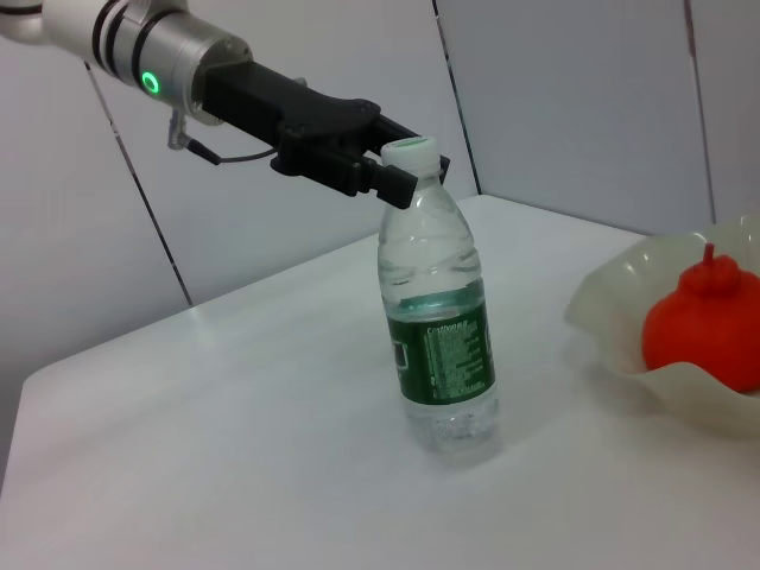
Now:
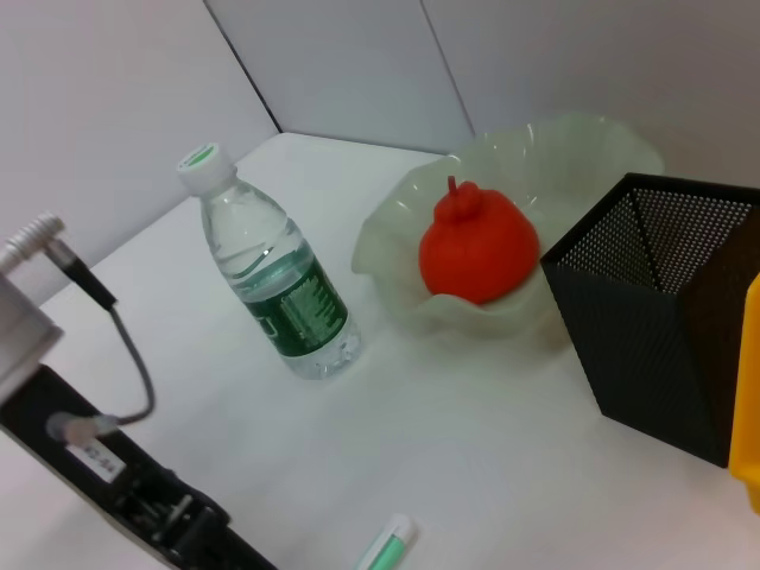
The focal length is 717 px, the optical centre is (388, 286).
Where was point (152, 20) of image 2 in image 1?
[394, 58]
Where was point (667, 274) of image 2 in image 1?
out of view
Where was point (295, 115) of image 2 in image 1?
[499, 179]
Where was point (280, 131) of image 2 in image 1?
[480, 192]
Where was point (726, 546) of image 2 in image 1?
out of view
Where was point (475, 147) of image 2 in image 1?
[726, 231]
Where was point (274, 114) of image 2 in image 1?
[479, 174]
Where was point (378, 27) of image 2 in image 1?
[633, 95]
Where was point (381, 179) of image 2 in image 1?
[589, 252]
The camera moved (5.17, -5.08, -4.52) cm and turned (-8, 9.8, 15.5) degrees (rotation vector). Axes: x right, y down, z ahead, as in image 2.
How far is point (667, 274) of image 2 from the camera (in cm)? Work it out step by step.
Same point in image 1: out of view, so can't triangulate
Depth ~ 37.8 cm
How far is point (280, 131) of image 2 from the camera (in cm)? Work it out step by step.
Same point in image 1: (480, 192)
Lens distortion: small
With the camera's turn undone = (480, 192) rotated by (8, -9.8, -15.5) degrees = (316, 84)
Shift in y = 84 - 131 = -47 px
Pixels from centre = 84 - 286 = -202 px
Depth = (focal length * move down - pixels from centre * move ahead) / shift = (717 * (-5.08) - (-202) * (-4.52)) / (-47) = (-3642.36 - 913.04) / (-47) = -4555.4 / (-47) = 96.9 cm
